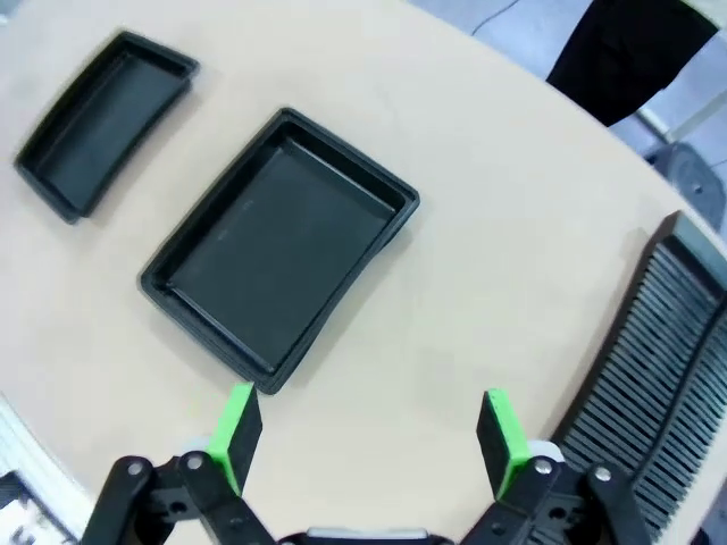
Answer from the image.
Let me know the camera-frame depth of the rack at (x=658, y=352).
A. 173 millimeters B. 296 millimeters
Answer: B
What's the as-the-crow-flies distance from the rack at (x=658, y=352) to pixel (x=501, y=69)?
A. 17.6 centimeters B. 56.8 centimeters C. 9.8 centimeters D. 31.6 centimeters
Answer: D
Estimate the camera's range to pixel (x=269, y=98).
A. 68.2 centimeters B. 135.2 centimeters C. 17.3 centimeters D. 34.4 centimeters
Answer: D
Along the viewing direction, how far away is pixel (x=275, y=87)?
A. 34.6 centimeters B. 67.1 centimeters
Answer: A
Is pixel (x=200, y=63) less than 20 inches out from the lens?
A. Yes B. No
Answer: A
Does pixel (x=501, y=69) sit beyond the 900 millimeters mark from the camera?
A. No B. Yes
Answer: A
